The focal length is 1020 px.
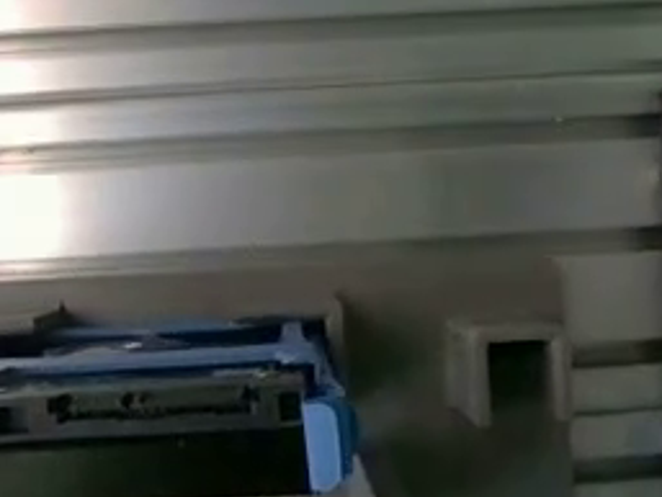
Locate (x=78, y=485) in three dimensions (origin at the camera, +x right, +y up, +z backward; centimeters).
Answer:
(-4.9, -4.5, -19.7)

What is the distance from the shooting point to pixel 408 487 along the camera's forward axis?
35.2 cm

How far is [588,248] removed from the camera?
0.360 metres

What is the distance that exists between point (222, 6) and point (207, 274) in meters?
0.093

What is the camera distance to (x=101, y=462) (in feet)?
0.647

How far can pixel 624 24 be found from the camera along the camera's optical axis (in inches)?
14.11

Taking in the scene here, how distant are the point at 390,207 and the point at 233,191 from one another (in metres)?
0.055

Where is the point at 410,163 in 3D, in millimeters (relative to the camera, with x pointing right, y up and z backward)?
(28, 30, -356)

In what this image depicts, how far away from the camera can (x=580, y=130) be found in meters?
0.358

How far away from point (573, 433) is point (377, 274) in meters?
0.089

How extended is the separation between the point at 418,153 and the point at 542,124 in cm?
4.5

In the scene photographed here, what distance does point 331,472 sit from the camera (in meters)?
0.190

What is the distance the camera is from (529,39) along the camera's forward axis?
357mm

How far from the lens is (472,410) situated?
31.7 cm

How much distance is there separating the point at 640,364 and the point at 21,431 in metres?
0.235

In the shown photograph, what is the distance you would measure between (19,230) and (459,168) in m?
0.154

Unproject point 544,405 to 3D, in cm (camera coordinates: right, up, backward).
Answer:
(7.3, -5.3, -35.4)

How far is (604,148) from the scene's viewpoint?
35.9cm
